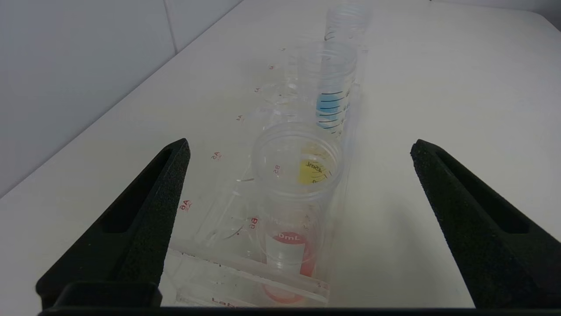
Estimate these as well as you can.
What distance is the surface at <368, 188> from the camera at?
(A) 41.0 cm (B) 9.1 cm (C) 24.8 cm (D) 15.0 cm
C
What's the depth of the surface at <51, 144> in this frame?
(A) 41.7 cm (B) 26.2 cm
B
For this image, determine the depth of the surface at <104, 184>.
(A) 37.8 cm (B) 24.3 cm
B
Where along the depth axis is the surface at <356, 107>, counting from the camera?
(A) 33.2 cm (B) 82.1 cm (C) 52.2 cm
A
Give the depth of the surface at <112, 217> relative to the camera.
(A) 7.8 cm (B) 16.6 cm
A
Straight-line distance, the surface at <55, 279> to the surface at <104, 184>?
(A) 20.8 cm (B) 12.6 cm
A
